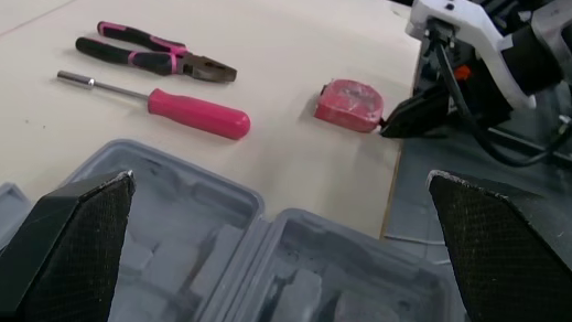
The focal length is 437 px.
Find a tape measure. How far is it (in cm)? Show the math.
Location: (350, 104)
Edges: (320, 94), (381, 115)
Size in pixels = √((381 − 320)² + (115 − 94)²) = 65 px
Real size ≈ 6.0 cm
Depth = focal length × real size / size in pixels = 437 × 6.0 / 65 = 40.3 cm
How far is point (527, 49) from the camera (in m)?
0.306
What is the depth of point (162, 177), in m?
0.302
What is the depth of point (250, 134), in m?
0.372
